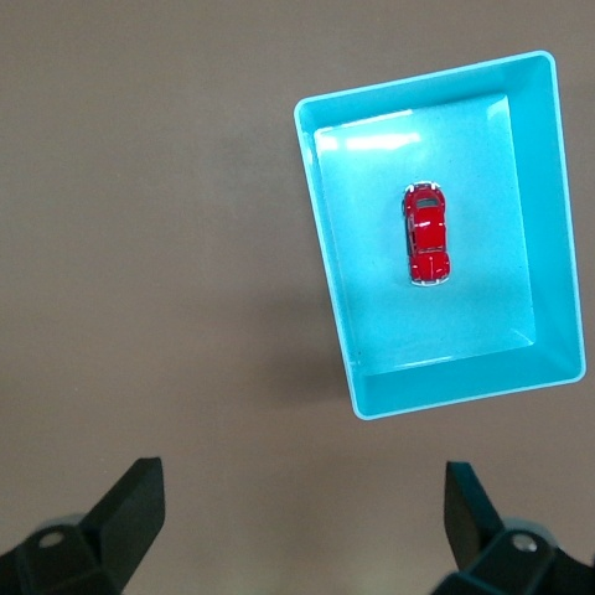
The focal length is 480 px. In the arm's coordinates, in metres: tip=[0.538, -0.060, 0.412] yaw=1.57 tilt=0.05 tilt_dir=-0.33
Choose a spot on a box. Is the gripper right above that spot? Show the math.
Box: at (555, 223)
Spot straight below the gripper: (330, 308)
Error right in the image ≈ 0.224 m
Error up in the image ≈ 0.080 m
Image right, in the arm's axes = (cos(yaw), sin(yaw)) = (cos(1.57), sin(1.57)) = (0.001, 1.000)
Image up, in the arm's axes = (-sin(yaw), cos(yaw)) = (-1.000, 0.001)
Move = error right * image right + error up * image up = 0.224 * (0.001, 1.000) + 0.080 * (-1.000, 0.001) = (-0.080, 0.224) m
Target = tip + move = (0.538, -0.060) + (-0.080, 0.224) = (0.458, 0.164) m
Length of the move = sqrt((-0.080)^2 + 0.224^2) = 0.238 m
Lined up (within 0.02 m)? 0.238 >= 0.02, so no
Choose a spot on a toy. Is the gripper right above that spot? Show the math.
Toy: at (427, 233)
Spot straight below the gripper: (330, 308)
Error right in the image ≈ 0.103 m
Error up in the image ≈ 0.071 m
Image right, in the arm's axes = (cos(yaw), sin(yaw)) = (cos(1.57), sin(1.57)) = (0.001, 1.000)
Image up, in the arm's axes = (-sin(yaw), cos(yaw)) = (-1.000, 0.001)
Move = error right * image right + error up * image up = 0.103 * (0.001, 1.000) + 0.071 * (-1.000, 0.001) = (-0.071, 0.103) m
Target = tip + move = (0.538, -0.060) + (-0.071, 0.103) = (0.467, 0.043) m
Length of the move = sqrt((-0.071)^2 + 0.103^2) = 0.125 m
Lined up (within 0.02 m)? 0.125 >= 0.02, so no
